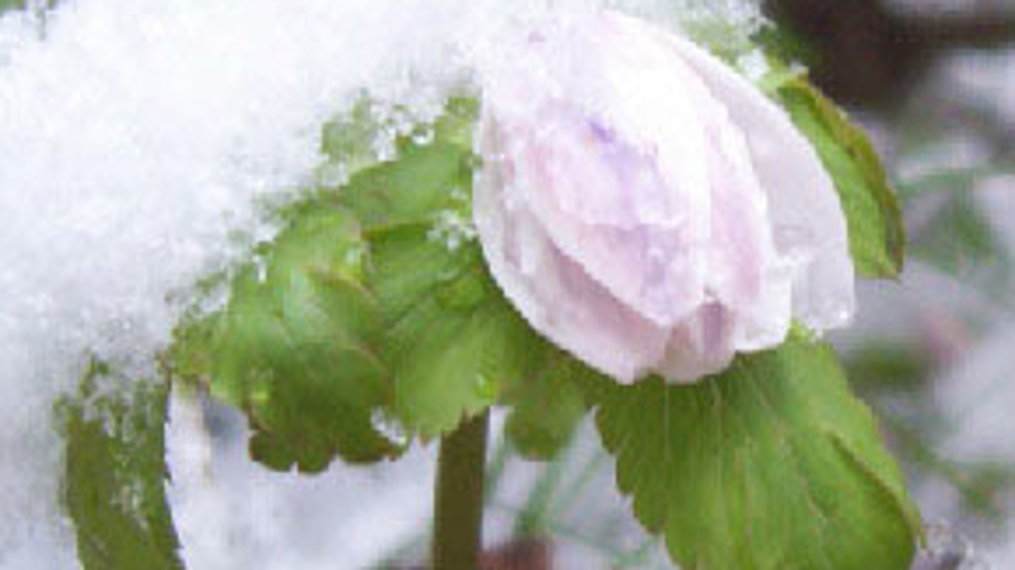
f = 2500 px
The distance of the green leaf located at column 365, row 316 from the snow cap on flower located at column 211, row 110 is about 1.4 centimeters.
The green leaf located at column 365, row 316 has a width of 1.2 centimeters.
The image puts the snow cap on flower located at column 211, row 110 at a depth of 10.8 centimeters.
